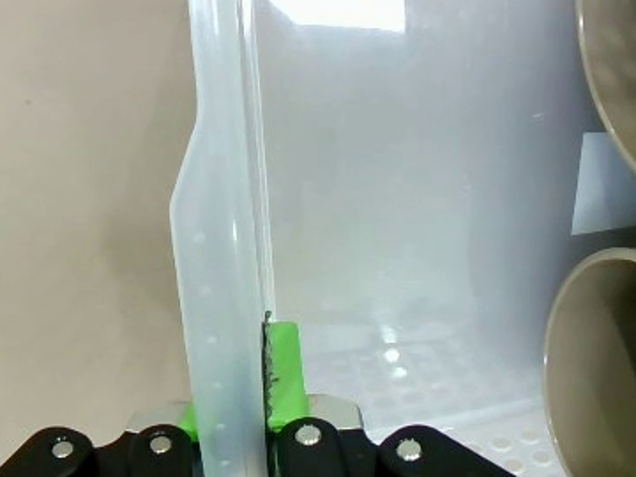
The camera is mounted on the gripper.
[request] From the viewpoint of this shot, is point (488, 189) under 28 centimeters away? (Y/N)
[reply] Y.
[request] How far back from the lens is point (223, 401) in centimeters? Roughly is fine. Just the number.
[reply] 11
[request] What's the straight distance from point (437, 204) over to point (514, 348) in centimeters? Roughly is fine. Just the number.
[reply] 7
[request] Compute the depth of point (20, 163) in camera coordinates. Measure in centimeters. Roughly is fine. Just the number.
[reply] 18
[request] From the camera, how far is point (437, 204) in centimeters? Roughly is fine. Just the number.
[reply] 20
